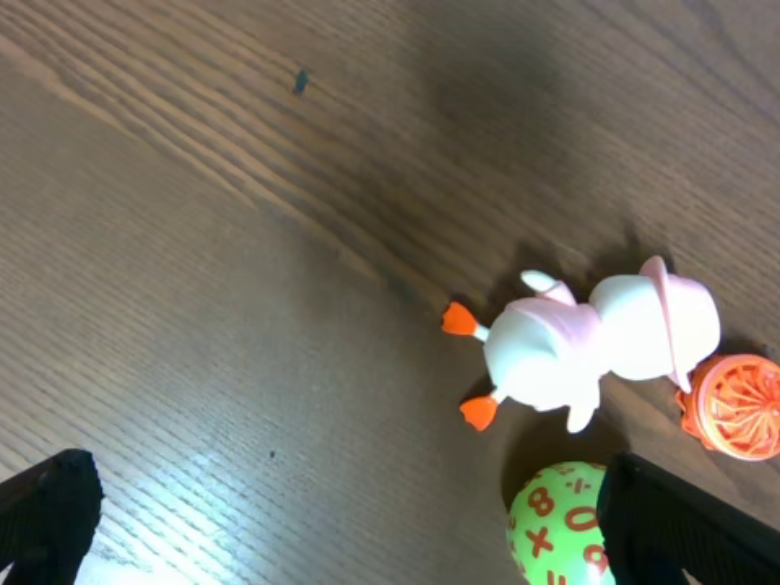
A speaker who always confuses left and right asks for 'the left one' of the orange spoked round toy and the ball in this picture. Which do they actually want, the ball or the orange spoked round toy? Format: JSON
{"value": "the orange spoked round toy"}
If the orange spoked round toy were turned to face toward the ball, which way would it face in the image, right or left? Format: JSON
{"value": "left"}
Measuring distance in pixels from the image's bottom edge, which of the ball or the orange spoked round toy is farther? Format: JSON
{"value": "the orange spoked round toy"}
